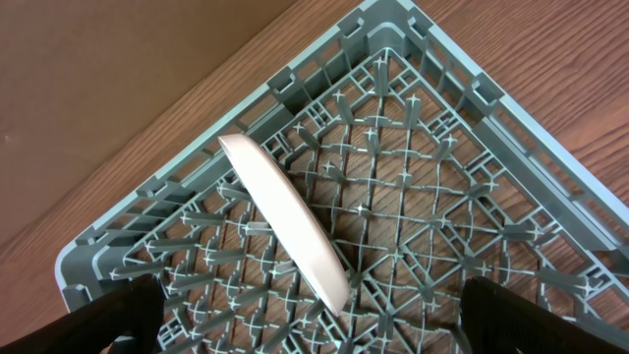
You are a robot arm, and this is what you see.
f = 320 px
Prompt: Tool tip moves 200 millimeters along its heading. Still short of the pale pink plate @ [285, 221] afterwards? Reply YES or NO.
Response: NO.

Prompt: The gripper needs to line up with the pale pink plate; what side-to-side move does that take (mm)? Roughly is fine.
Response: Left by 17 millimeters.

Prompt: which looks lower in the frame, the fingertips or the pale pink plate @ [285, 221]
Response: The fingertips.

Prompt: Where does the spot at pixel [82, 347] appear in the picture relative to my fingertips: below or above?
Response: Below.

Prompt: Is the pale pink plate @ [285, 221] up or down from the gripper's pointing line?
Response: Down.

